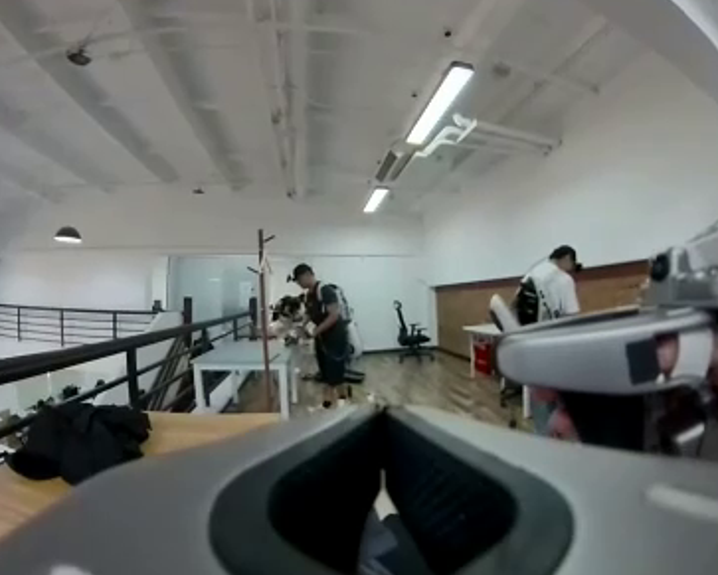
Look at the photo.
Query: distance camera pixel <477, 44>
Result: 2.01 m
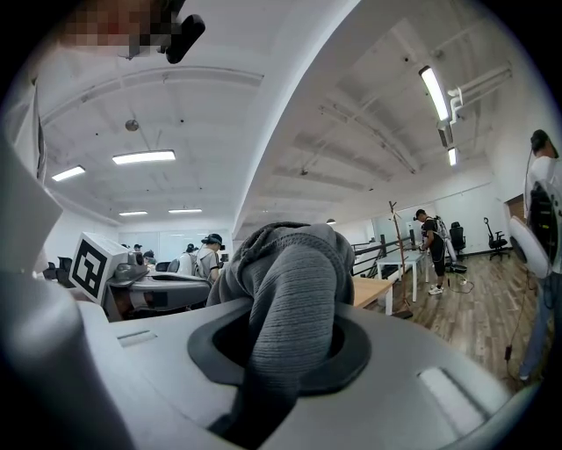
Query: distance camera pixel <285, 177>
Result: 4.83 m
